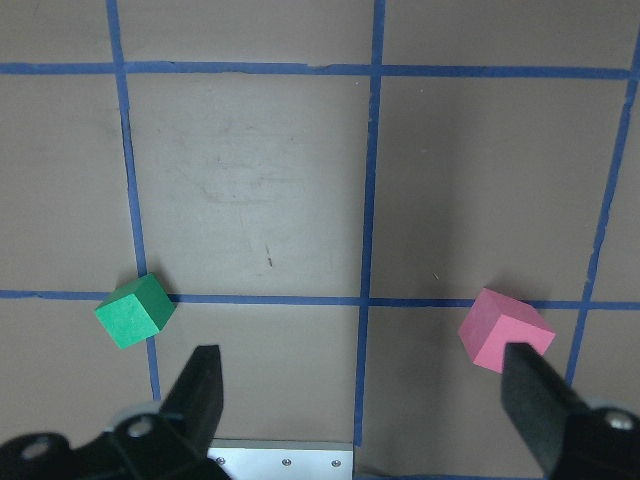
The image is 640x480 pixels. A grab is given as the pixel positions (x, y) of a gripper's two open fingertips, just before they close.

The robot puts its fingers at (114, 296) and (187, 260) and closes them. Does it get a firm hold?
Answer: No

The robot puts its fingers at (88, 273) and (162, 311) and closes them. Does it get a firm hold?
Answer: No

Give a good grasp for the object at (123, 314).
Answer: [[120, 269], [168, 336]]

